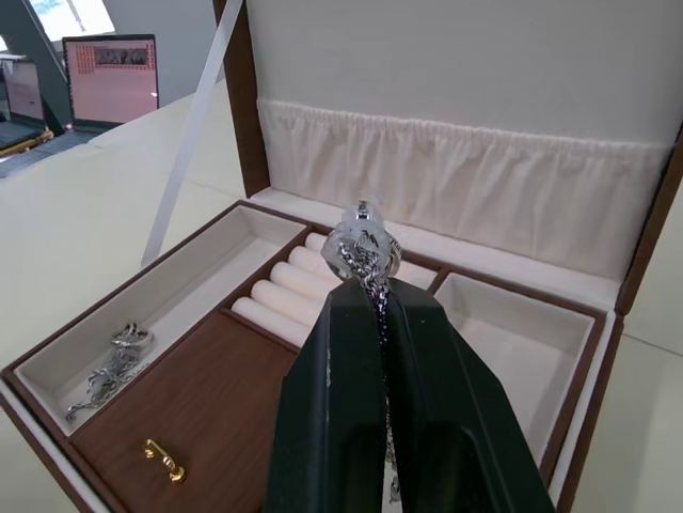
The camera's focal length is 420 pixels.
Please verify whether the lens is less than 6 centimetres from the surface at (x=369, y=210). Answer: No
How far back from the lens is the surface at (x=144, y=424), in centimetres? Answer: 15.3 centimetres
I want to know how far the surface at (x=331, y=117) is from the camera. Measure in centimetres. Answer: 23.0 centimetres
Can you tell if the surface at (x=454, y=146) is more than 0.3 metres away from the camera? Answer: No
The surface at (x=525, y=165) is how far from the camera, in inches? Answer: 7.0 inches
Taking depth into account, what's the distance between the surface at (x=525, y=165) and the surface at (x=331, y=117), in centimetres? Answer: 10.6 centimetres
